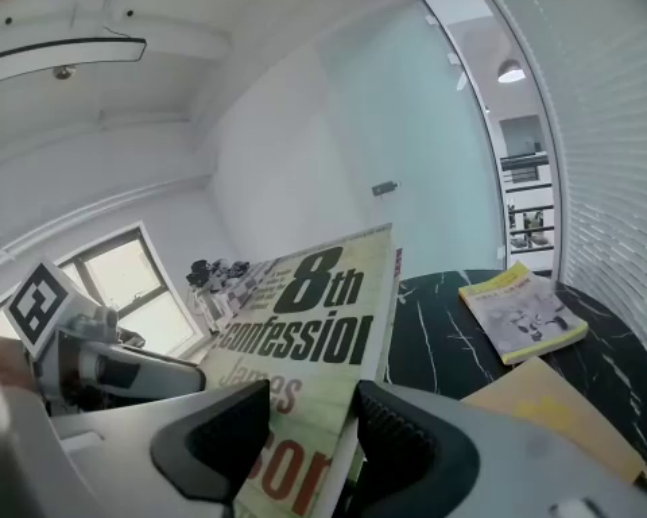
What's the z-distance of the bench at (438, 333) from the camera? 38.9 cm
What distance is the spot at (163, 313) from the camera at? 228.4 cm
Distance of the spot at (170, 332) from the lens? 230.2 cm
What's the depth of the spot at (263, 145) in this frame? 196.1 cm
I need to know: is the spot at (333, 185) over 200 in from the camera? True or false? False
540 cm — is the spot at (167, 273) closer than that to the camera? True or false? True
